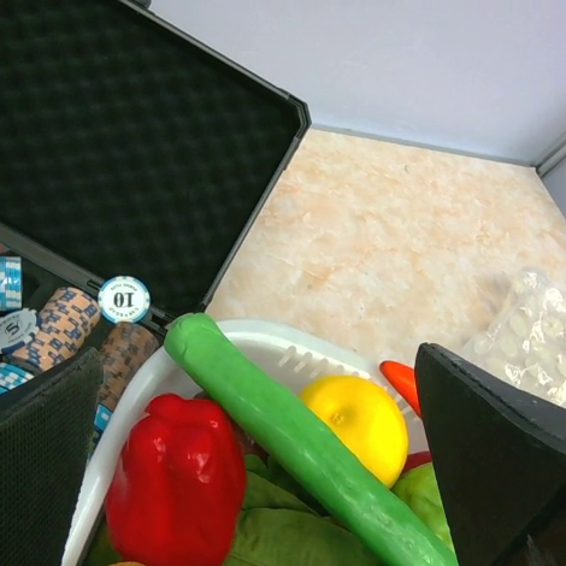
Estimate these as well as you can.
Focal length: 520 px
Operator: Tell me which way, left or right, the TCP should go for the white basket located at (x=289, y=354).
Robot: Right.
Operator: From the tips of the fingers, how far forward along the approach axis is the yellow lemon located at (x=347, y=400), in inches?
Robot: 2.5 inches.
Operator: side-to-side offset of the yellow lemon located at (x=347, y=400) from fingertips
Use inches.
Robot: Right 2.0 inches.
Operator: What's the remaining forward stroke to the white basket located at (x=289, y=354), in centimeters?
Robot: 10.4 centimeters.
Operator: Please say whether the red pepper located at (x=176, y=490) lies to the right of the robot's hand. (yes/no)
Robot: No.
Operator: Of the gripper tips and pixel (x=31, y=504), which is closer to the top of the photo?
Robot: The gripper tips.
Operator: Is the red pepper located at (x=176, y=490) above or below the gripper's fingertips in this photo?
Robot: Below.
